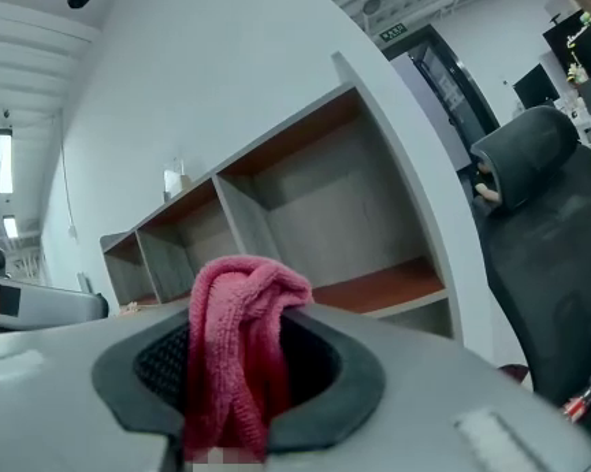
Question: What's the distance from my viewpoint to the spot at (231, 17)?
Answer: 34.5 centimeters.

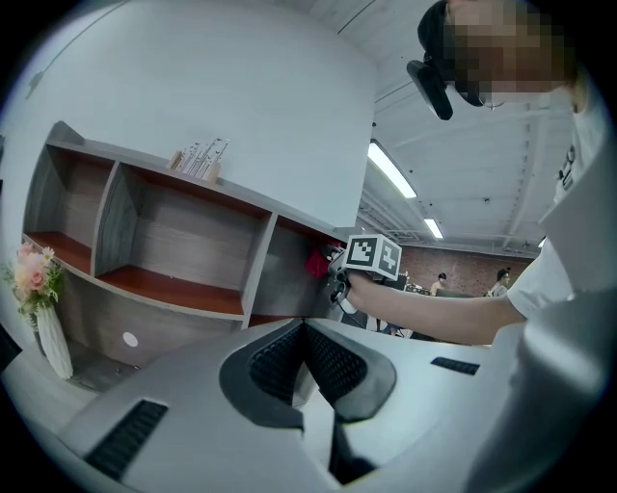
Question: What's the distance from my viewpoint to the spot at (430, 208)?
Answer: 279.4 centimeters.

